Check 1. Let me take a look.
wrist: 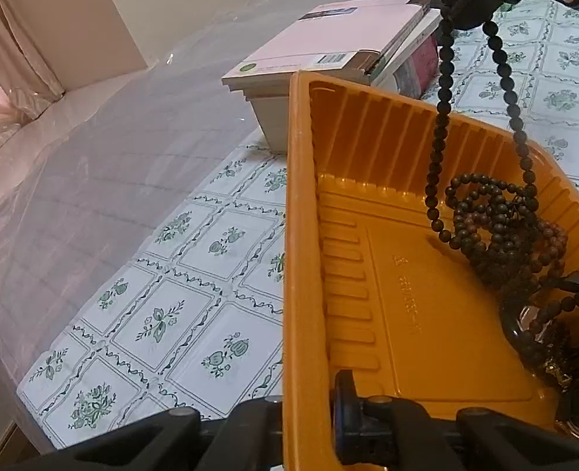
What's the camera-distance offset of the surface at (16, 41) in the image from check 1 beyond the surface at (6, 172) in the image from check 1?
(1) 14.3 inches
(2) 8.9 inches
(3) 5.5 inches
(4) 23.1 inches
(2) 8.9 inches
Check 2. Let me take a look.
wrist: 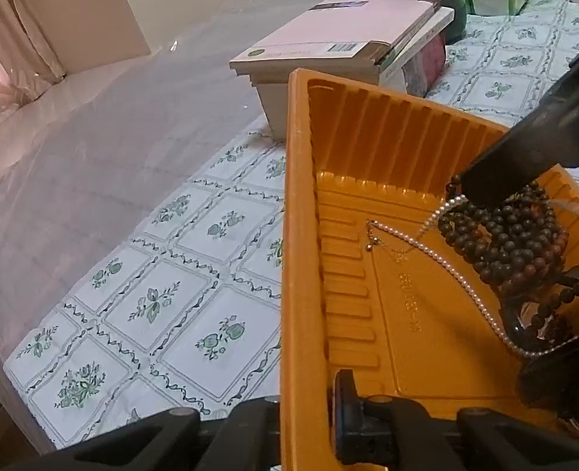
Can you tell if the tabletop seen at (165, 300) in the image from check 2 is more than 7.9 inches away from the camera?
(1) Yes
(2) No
(1) Yes
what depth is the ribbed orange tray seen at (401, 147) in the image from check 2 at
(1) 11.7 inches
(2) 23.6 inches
(1) 11.7 inches
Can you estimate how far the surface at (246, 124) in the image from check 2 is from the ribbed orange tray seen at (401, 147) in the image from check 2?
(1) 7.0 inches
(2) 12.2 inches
(2) 12.2 inches
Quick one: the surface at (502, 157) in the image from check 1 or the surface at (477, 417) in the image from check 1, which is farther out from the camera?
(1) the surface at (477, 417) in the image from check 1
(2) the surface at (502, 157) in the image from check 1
(2) the surface at (502, 157) in the image from check 1
